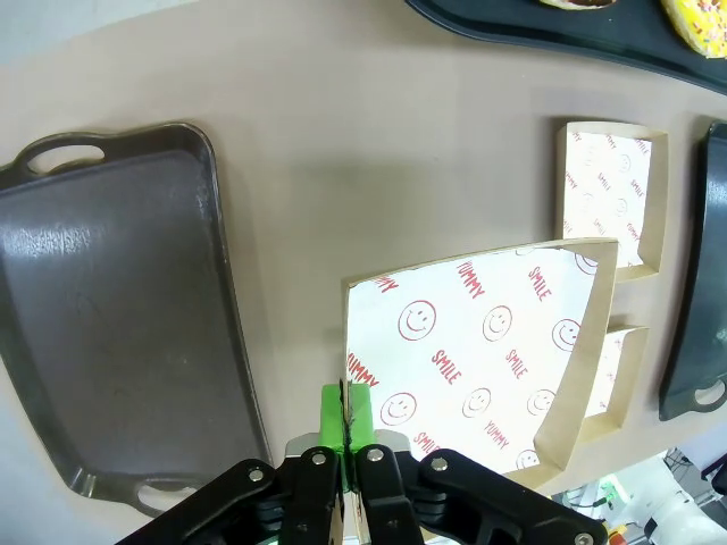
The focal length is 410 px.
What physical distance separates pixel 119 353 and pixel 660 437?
715mm

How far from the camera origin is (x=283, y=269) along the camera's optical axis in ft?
1.104

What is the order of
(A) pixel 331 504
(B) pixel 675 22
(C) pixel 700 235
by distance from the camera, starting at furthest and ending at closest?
1. (C) pixel 700 235
2. (B) pixel 675 22
3. (A) pixel 331 504

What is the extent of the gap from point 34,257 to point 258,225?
0.231 meters

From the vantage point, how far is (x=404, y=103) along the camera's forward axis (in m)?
0.302

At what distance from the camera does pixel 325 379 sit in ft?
1.225

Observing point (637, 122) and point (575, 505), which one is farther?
point (575, 505)

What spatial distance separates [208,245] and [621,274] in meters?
0.389

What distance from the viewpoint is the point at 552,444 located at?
206mm

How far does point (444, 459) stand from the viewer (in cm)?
10.1

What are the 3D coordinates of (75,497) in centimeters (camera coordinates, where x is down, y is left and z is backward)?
(30.3, 39.5, -40.8)

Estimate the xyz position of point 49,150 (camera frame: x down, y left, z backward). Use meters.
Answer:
(-0.112, 0.276, -0.275)

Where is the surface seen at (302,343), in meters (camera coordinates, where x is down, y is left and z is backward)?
(0.058, 0.053, -0.360)

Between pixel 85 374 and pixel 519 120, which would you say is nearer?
pixel 519 120

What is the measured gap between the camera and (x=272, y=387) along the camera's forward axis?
372 millimetres

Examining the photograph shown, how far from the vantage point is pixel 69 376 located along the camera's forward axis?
0.346 metres

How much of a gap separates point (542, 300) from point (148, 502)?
0.478 metres

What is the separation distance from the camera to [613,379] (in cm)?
41.7

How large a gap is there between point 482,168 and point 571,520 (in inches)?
11.62

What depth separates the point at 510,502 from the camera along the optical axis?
82mm

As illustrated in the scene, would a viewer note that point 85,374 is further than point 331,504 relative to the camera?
Yes

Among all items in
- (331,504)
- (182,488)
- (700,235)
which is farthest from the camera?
(182,488)

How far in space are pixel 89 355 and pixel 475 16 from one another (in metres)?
0.466
